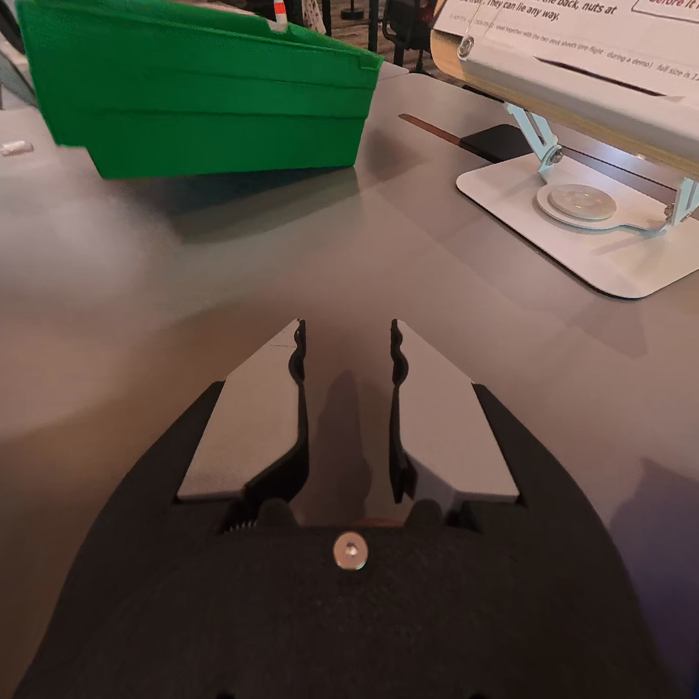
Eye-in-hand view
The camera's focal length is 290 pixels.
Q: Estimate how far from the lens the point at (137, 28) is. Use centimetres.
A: Roughly 19.6 centimetres.
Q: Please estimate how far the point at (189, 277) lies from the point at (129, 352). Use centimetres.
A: Roughly 8.2 centimetres.
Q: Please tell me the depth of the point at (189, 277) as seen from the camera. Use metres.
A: Roughly 0.261 metres.
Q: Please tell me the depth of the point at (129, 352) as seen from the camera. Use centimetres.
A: Roughly 21.7 centimetres.
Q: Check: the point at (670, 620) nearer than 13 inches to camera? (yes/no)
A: Yes.
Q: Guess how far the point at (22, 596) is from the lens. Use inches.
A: Roughly 5.5 inches.
